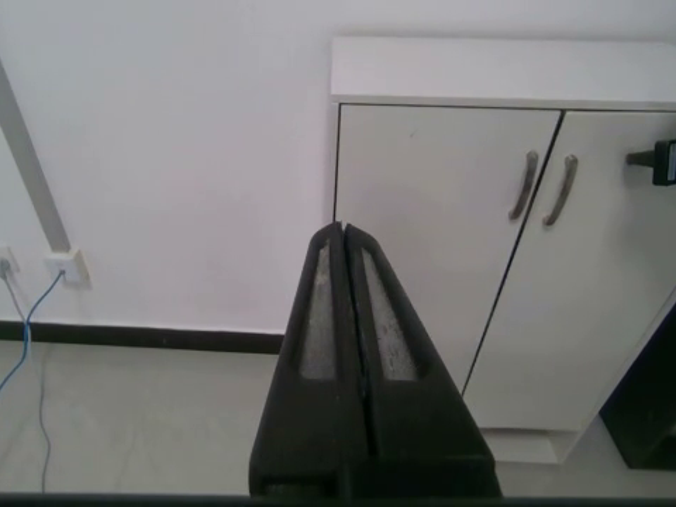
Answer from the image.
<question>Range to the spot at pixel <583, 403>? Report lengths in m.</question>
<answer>0.979 metres</answer>
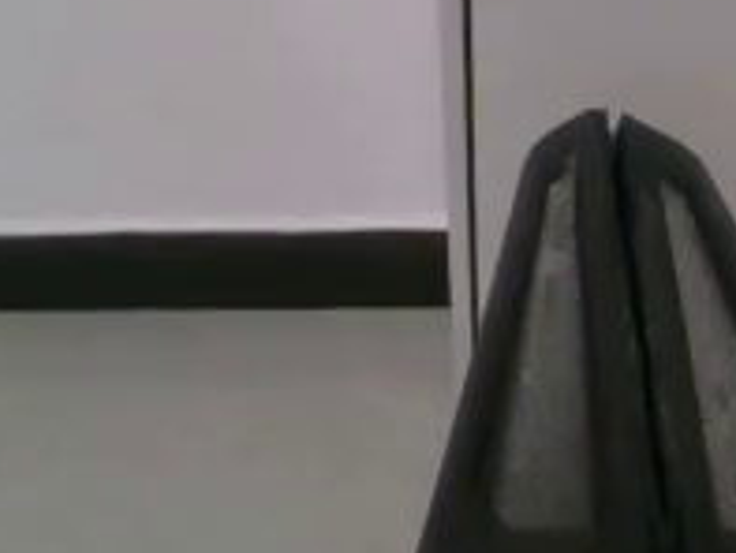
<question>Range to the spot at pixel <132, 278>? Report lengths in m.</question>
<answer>1.068 metres</answer>
